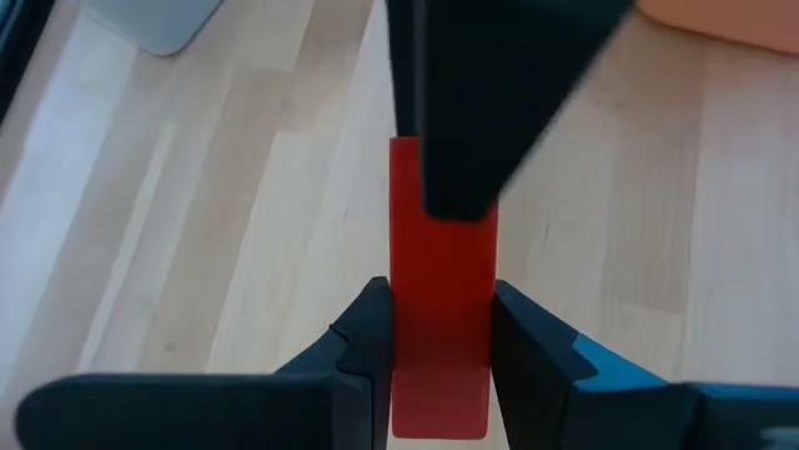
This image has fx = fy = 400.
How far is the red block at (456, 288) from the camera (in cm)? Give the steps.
Physical span ≈ 2.4 cm
Endpoints: (391, 288), (495, 288)
Span in pixels = 495 - 391 = 104 px
Depth = focal length · physical span / span in pixels = 400 · 2.4 / 104 = 9.2 cm
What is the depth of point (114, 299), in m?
0.30
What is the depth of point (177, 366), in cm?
27.7
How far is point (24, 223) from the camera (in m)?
0.32
